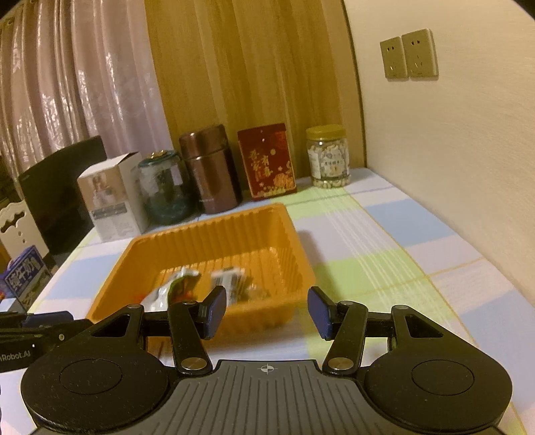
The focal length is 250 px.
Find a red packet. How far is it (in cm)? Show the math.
Pixel: (264, 150)
Endpoints: (244, 166), (290, 157)
Apparent span = √((290 - 244)² + (166 - 157)²) = 47 px
Actual span ≈ 10.2 cm
Distance = focal length · actual span / apparent span = 250 · 10.2 / 47 = 54.3 cm
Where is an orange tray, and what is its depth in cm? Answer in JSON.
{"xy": [259, 240], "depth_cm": 40.0}
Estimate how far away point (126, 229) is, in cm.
53.6
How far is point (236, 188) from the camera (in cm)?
57.5
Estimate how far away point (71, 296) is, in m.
0.369
